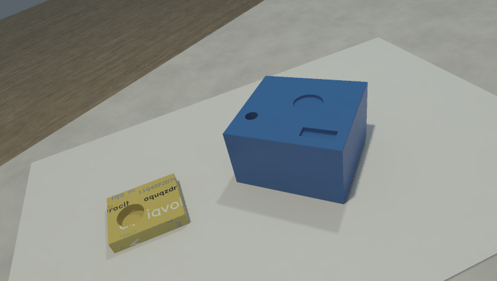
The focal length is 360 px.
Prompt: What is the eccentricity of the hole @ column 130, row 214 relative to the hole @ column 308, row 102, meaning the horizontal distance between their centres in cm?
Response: 23.1

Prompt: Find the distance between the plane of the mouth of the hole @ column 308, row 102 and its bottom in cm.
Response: 0.4

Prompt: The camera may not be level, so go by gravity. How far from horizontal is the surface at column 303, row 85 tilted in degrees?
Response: 0

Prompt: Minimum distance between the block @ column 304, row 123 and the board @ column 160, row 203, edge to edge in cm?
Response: 6.9

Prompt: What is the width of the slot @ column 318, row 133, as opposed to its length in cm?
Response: 1.5

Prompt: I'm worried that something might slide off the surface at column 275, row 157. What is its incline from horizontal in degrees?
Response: 90

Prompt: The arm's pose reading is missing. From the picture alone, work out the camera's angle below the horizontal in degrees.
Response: 38

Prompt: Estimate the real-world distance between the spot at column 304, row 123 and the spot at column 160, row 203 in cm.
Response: 18.7

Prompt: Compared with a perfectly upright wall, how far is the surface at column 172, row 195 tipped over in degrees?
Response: 90

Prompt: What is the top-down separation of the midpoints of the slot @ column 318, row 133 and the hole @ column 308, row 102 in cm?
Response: 5.8

